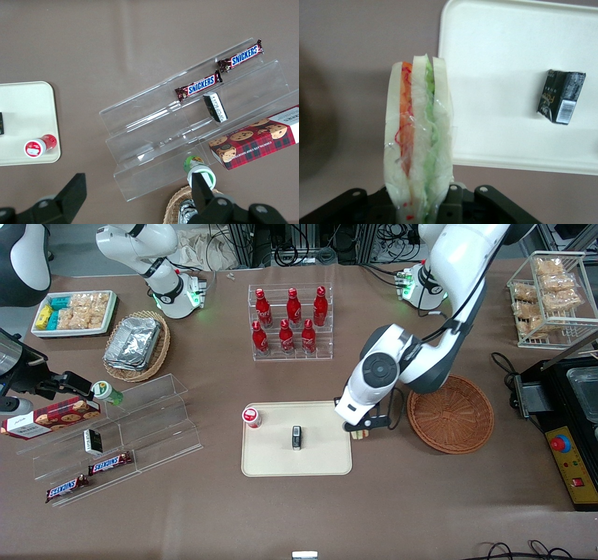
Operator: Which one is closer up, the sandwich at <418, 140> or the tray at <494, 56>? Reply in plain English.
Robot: The sandwich is nearer.
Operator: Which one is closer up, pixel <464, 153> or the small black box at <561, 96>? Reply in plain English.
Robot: The small black box at <561, 96> is nearer.
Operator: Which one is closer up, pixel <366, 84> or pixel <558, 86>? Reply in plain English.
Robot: Pixel <558, 86> is nearer.
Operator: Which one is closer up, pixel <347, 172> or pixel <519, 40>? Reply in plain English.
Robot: Pixel <519, 40> is nearer.
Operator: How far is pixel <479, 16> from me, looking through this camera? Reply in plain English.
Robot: Close to 26.8 cm.
